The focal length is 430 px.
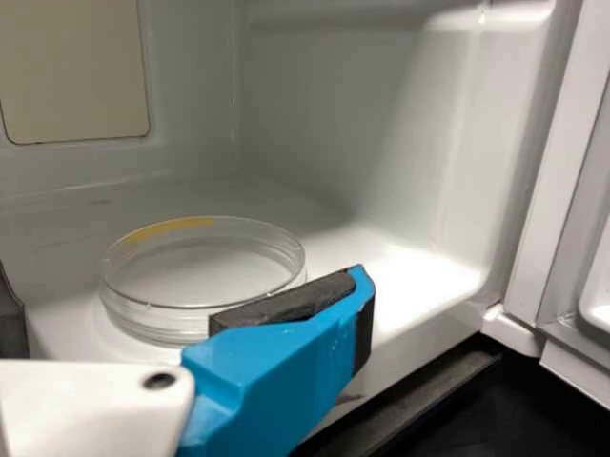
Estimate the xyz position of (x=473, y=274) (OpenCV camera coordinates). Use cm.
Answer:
(9.0, 2.6, 22.5)

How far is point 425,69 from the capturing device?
22.4 centimetres

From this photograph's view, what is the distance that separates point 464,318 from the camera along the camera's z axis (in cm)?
22.5

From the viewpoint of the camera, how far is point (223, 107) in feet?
1.276

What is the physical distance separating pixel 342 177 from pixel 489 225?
0.362 feet

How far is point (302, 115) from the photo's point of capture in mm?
323

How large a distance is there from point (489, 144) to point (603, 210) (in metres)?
0.055

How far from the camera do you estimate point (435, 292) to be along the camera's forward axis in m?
0.215

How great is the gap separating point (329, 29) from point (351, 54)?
0.028 m

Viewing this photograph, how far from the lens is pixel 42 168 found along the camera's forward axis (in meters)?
0.324

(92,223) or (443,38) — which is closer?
(443,38)

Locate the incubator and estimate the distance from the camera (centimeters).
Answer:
[411, 190], 24.8 centimeters

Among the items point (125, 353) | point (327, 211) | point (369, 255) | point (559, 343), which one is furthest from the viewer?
point (327, 211)

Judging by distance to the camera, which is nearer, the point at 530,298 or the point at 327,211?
the point at 530,298

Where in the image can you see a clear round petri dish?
[202, 276]

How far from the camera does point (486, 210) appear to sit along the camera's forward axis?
21.3 cm

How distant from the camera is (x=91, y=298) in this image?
202 mm

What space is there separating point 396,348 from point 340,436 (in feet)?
0.144

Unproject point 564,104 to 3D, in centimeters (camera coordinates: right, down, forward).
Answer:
(11.2, -5.2, 18.3)
